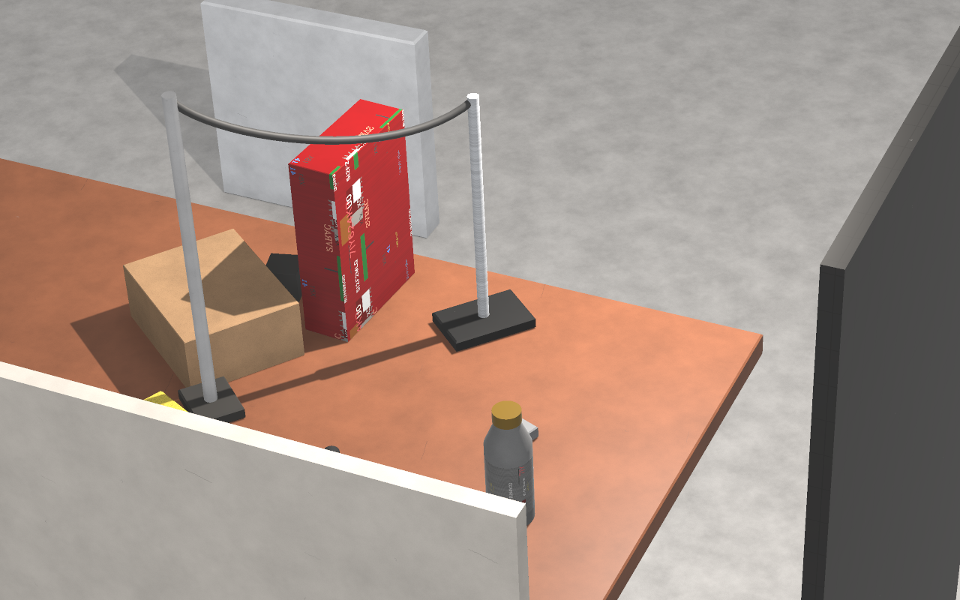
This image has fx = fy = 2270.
<question>Guess how far the bottle near (509,457) is from the lens.</question>
<answer>225 cm</answer>
<question>Looking at this photo, is the point at (760,235) or the point at (235,328) farther from where the picture was taken?</question>
<answer>the point at (760,235)</answer>
<question>How much distance lies between the bottle near (509,457) and the box near (232,304), point to point?</question>
<answer>43 cm</answer>
<question>Along the viewing direction, how far away is the point at (345,277)?</question>
<answer>254 cm</answer>
<question>From this vantage point, how far off is the point at (442,378)?</question>
<answer>252 cm</answer>
